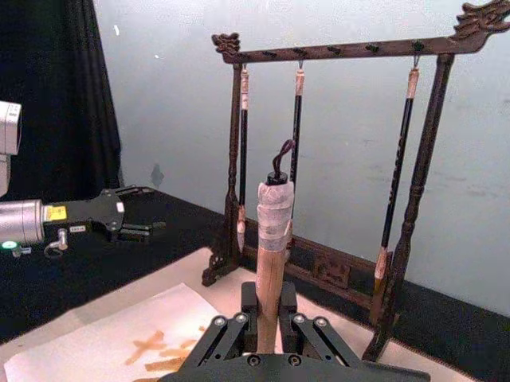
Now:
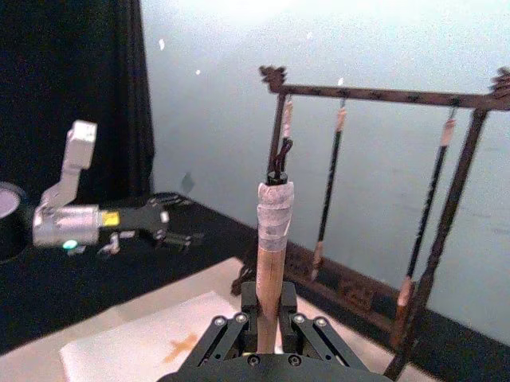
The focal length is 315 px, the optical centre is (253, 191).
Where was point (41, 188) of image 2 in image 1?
out of view
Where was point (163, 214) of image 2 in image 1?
[119, 205]
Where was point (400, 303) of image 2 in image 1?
[377, 276]
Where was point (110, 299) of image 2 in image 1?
[66, 302]
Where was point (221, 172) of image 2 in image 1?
[188, 160]
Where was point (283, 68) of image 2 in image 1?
[235, 35]
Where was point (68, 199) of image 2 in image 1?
[1, 193]
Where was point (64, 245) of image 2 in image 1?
[4, 245]
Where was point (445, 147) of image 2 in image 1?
[412, 100]
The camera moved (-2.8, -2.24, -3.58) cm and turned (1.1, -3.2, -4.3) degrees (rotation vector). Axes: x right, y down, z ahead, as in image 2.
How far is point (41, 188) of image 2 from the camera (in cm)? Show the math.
Match in image 1: out of view, so can't triangulate
Depth by eye: about 90.3 cm
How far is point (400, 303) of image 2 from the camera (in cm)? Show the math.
Match in image 1: (377, 276)
Lens distortion: small
Corrected for the turn = (377, 276) rotated by (-1.1, 3.2, 4.3) degrees = (391, 295)
Disparity in x = 391 - 400 = -9 px, too small to triangulate
Depth by eye: about 37.3 cm
